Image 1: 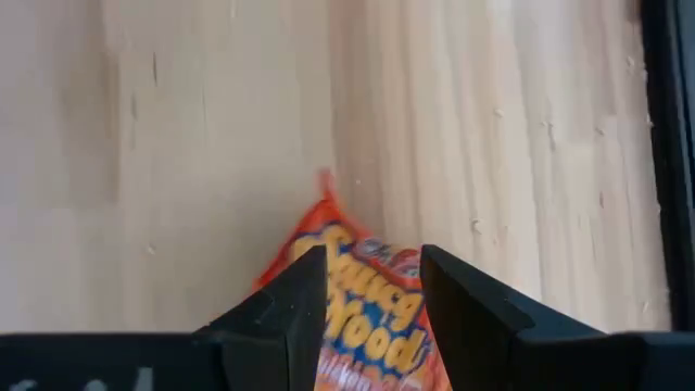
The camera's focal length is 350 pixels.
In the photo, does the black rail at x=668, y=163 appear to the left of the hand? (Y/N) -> N
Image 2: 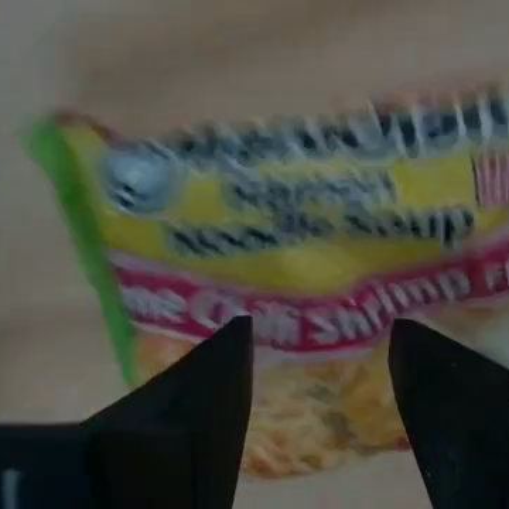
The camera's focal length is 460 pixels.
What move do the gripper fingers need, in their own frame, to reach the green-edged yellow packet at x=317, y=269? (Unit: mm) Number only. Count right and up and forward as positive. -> -2, +12, +14
